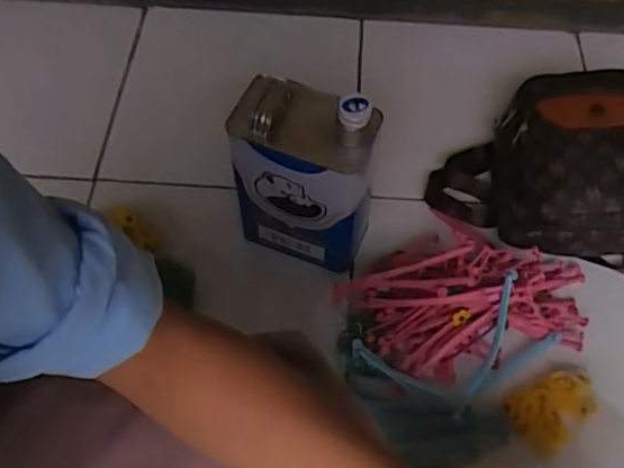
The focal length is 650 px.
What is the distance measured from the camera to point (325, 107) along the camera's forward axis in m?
0.760

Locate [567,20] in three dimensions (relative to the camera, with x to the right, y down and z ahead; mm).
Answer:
(443, -370, 1102)

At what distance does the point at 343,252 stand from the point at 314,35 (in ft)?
1.554

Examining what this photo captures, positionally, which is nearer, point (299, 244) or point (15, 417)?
point (15, 417)

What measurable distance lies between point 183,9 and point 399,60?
1.284ft

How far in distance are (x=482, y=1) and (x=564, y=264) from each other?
19.33 inches

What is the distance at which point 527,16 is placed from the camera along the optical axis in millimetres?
1109

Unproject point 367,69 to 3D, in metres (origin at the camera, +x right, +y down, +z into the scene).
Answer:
(0.100, -0.299, 1.171)

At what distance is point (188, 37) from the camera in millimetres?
1175

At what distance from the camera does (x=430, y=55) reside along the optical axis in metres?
1.154

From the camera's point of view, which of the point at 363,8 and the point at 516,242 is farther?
the point at 363,8

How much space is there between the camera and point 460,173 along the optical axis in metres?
0.954

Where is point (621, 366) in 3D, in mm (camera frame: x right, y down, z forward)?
(404, 173, 827)

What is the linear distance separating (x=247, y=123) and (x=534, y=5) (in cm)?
63.9

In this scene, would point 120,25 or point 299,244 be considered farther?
point 120,25

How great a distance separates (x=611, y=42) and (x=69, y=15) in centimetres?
95.3

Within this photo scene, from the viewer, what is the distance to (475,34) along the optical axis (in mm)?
1134

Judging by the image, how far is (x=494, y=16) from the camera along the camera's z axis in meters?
1.114

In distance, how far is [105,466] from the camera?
16.59 inches

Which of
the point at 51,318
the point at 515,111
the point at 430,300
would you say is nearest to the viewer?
the point at 51,318

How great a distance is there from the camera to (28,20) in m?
1.167

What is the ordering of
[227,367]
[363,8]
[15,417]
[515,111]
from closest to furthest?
[227,367], [15,417], [515,111], [363,8]

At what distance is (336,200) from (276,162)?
0.273 feet
